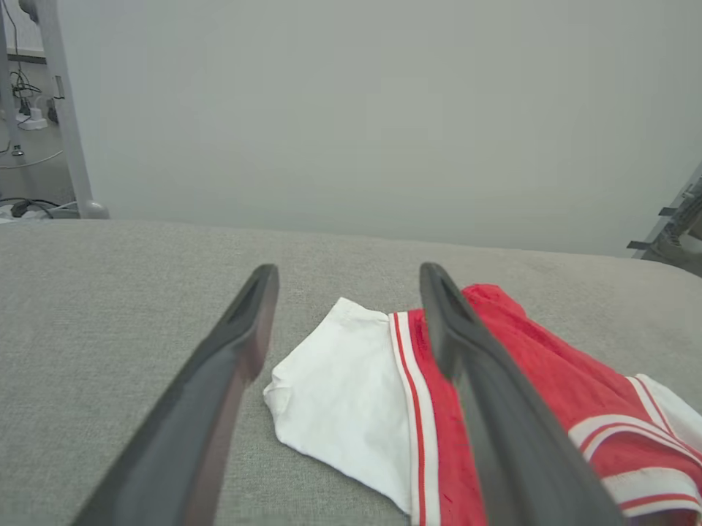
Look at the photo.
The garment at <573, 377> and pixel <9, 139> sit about 191.7 cm from each other.
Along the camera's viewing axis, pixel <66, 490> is 17.8 cm out.
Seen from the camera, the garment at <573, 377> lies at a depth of 26.6 cm.
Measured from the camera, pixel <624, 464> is 22.4 cm away.
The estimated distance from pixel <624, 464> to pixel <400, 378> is 14.6 cm.
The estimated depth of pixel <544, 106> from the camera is 61.1 cm.
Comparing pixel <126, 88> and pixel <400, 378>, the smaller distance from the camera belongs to pixel <400, 378>.
